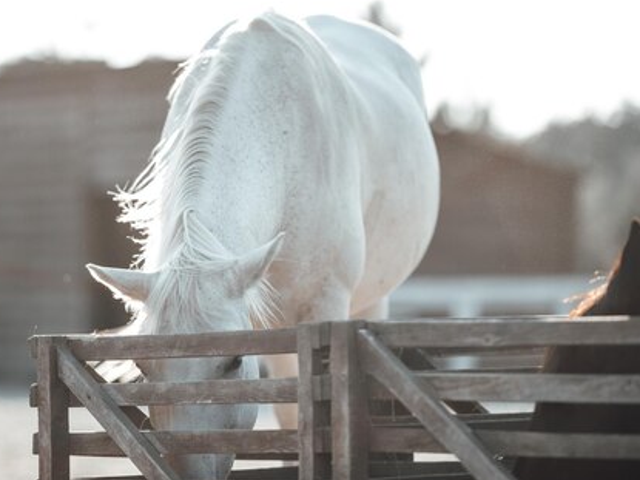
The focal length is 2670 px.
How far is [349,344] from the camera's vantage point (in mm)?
8311

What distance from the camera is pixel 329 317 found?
463 inches

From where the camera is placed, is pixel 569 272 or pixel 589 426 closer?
pixel 589 426

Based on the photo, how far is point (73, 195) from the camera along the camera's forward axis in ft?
163

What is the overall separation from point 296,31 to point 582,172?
41477mm

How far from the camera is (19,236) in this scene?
166 feet

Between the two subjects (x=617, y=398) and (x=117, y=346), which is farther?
(x=117, y=346)

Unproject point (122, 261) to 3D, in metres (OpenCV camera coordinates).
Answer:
(-3.79, 0.41, 51.09)

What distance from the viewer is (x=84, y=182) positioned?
49.3 meters

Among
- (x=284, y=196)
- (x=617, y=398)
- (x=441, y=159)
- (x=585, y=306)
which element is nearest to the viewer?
(x=617, y=398)

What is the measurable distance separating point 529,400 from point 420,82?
963 centimetres

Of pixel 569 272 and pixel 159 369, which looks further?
pixel 569 272

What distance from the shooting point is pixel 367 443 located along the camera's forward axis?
331 inches

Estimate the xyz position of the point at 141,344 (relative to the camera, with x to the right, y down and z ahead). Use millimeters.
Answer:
(-610, 357, 9077)

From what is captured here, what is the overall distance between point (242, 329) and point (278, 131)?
2.33 m

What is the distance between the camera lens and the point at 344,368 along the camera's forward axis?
8287 mm

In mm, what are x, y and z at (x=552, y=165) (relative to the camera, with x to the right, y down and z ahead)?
(4528, -1440, 51947)

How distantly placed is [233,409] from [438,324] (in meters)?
1.38

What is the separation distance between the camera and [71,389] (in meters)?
9.54

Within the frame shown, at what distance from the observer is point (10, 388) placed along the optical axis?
159 feet

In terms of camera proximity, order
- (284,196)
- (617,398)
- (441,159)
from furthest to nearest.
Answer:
(441,159)
(284,196)
(617,398)

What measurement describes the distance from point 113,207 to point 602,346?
42.0 meters

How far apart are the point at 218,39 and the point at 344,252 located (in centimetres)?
135
